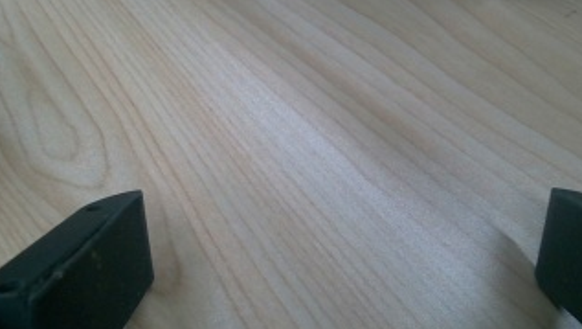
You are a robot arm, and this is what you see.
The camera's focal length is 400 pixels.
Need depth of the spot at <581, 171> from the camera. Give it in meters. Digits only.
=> 0.104
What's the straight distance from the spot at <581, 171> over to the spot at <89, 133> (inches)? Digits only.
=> 5.3
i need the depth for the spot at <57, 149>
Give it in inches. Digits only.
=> 4.4
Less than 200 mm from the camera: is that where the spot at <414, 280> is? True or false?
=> true
